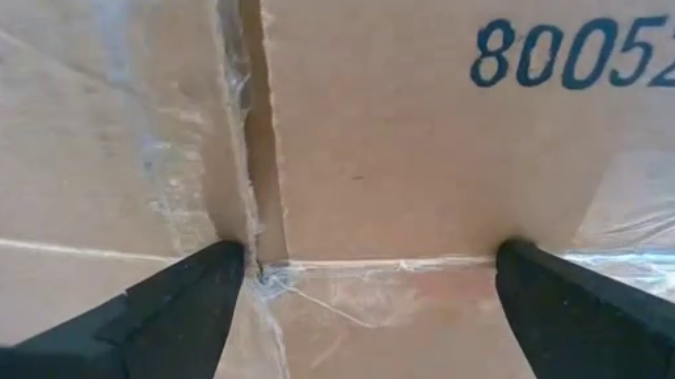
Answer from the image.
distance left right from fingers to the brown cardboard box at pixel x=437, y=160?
Roughly 0.013 m right.
